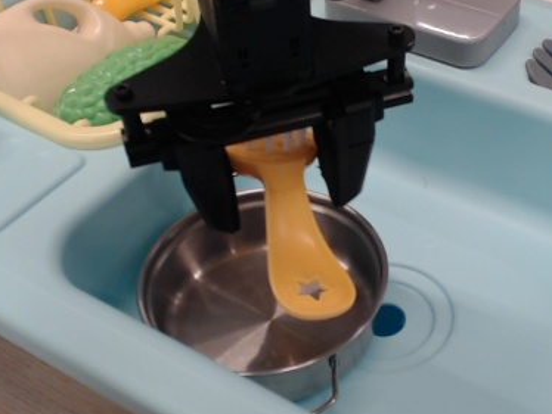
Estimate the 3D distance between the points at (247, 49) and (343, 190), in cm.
7.7
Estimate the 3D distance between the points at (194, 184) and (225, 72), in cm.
4.4
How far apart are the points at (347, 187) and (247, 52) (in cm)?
7.6
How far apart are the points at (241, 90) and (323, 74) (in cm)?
2.7
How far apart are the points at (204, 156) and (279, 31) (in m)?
0.051
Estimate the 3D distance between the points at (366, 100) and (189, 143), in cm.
6.0
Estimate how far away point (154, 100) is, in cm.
28.0
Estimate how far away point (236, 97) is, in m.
0.284
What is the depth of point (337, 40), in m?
0.299
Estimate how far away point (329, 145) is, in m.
0.331
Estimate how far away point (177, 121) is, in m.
0.290
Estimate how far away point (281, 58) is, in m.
0.278
